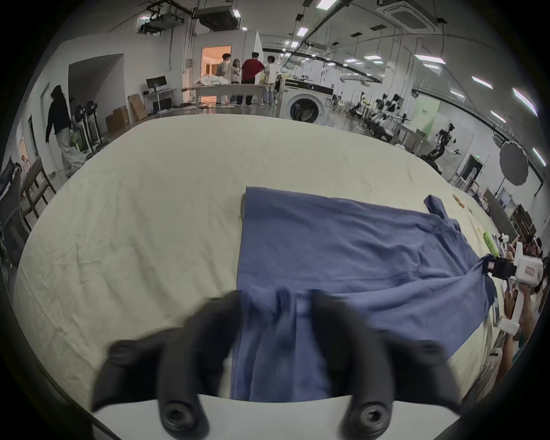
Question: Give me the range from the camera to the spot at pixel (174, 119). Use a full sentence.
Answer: In this image, the depth of the spot at pixel (174, 119) is roughly 61.1 centimetres.

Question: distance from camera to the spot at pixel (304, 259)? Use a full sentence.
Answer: By my estimate, the spot at pixel (304, 259) is 19.0 centimetres from the camera.

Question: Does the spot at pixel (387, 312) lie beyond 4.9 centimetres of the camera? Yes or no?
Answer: Yes.

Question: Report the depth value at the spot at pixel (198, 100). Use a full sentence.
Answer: The camera sees the spot at pixel (198, 100) at a depth of 146.9 centimetres.

